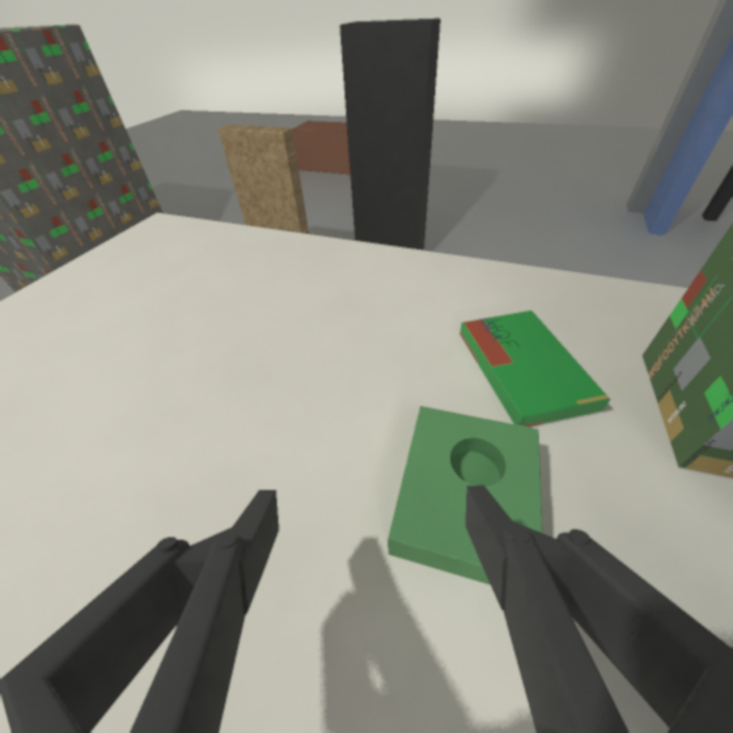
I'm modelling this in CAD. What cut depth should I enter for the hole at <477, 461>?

0.5 inches

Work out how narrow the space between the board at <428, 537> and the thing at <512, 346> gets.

0.4 inches

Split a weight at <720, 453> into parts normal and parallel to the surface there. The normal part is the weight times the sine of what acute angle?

0°

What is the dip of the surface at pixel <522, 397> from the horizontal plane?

0°

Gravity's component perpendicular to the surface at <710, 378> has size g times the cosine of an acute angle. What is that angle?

90°

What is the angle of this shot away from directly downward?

44°

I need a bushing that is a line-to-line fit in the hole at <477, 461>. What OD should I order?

1.0 inches

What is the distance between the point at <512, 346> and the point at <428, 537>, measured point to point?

5.4 inches

